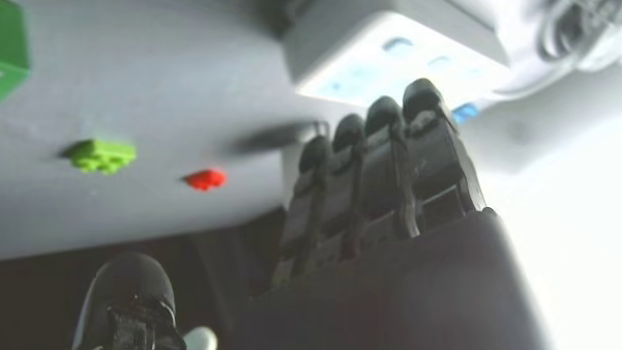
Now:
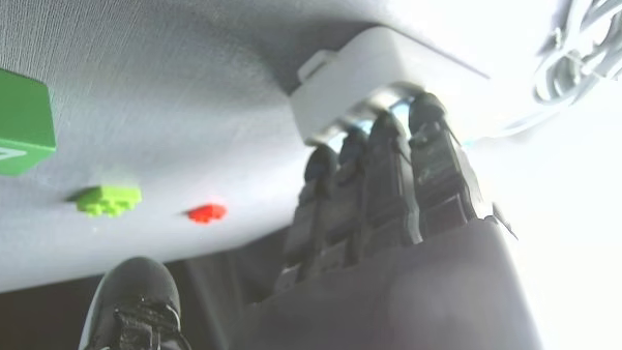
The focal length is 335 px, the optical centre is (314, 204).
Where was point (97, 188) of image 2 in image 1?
[90, 142]
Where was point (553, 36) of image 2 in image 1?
out of view
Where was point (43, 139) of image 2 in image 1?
[17, 59]
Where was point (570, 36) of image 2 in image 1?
out of view
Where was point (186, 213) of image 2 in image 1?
[184, 179]
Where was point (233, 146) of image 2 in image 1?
[226, 99]
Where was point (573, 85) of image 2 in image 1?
[582, 37]
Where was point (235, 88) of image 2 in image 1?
[222, 26]
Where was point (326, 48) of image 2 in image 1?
out of view
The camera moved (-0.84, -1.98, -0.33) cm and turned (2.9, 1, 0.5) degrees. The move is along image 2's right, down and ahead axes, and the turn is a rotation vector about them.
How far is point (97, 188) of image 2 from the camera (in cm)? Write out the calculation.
In image 1: (90, 142)
Lens distortion: small
Corrected for the turn = (90, 142) rotated by (-2.9, -1, -0.5) degrees = (83, 161)
Shift in y = 161 - 188 = -27 px
Pixels from centre = 161 - 204 = -43 px
Depth = (focal length * move down - pixels from centre * move ahead) / shift = (335 * (-1.98) - (-43) * (-0.33)) / (-27) = (-663.3 - 14.19) / (-27) = -677.49 / (-27) = 25.1 cm
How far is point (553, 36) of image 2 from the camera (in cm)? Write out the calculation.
In image 1: out of view, so can't triangulate
Depth by eye ~ 22.3 cm
